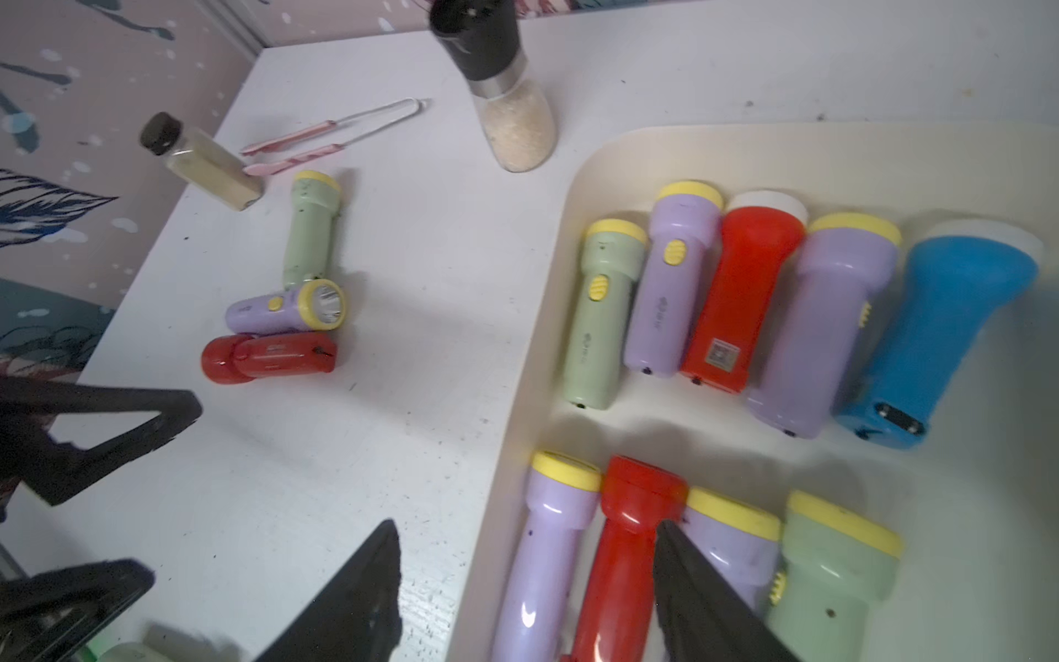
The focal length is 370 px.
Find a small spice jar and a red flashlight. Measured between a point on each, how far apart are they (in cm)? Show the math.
Small spice jar: at (472, 26), depth ≈ 23.9 cm
Red flashlight: at (240, 357), depth ≈ 34.0 cm
Offset across the image ≈ 30.6 cm
Depth offset = 34.0 - 23.9 = 10.1 cm
Distance = √(offset across the image² + depth offset²) = √(30.6² + 10.1²) = 32.2 cm
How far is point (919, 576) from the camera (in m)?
0.191
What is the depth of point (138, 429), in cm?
18.6
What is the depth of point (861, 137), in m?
0.198
